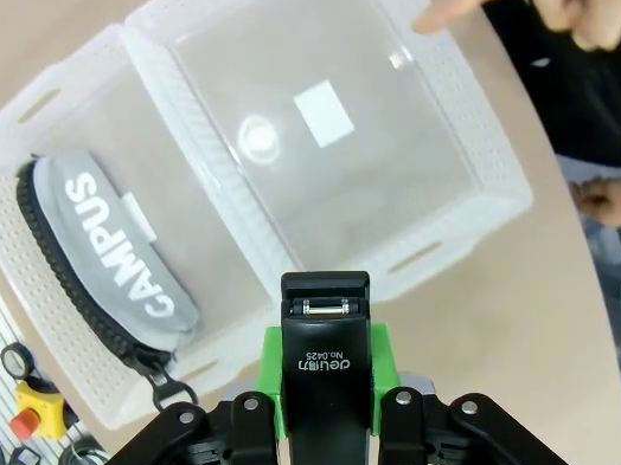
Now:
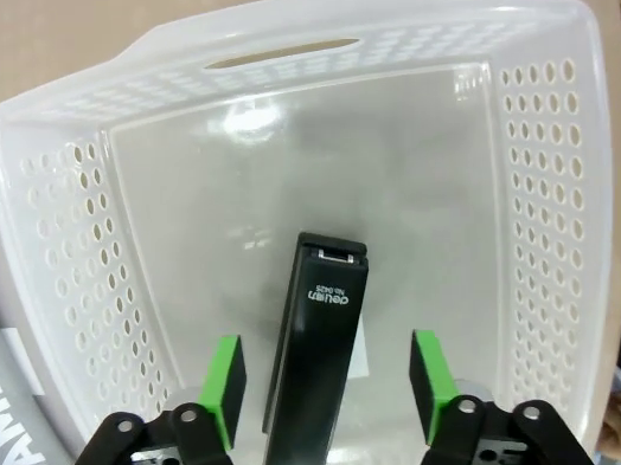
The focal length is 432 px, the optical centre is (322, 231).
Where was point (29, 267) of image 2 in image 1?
[156, 80]
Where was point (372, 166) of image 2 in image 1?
[310, 15]
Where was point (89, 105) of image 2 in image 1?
[168, 15]
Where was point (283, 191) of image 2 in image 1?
[271, 42]
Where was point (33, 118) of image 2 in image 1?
[144, 24]
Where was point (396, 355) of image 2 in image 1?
[367, 111]
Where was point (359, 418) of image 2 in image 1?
[365, 163]
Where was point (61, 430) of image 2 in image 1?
[171, 268]
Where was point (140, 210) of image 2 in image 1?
[199, 80]
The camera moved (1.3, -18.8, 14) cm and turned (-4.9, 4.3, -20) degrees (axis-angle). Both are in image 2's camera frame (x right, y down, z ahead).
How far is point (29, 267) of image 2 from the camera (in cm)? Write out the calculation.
Same point in image 1: (156, 80)
Lens distortion: too large to triangulate
Depth by eye ≈ 13.1 cm
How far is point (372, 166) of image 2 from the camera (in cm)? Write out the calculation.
Same point in image 1: (310, 15)
Lens distortion: too large to triangulate
Depth by eye ≈ 19.7 cm
